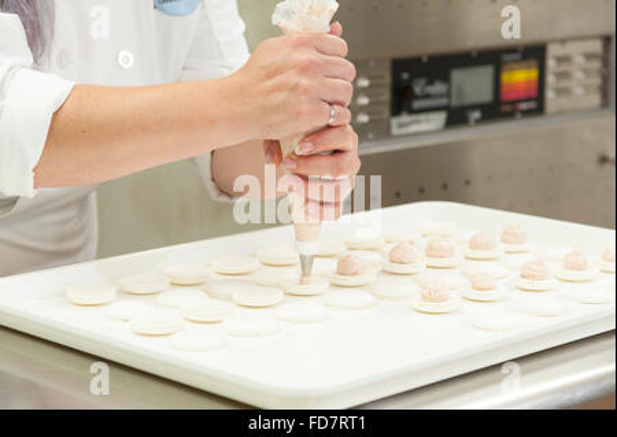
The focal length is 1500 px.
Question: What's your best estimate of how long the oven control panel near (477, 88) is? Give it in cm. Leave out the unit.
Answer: 38.6

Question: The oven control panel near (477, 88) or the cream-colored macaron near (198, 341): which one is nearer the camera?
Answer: cream-colored macaron

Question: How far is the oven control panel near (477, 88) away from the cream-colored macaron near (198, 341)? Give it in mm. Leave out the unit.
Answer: 1176

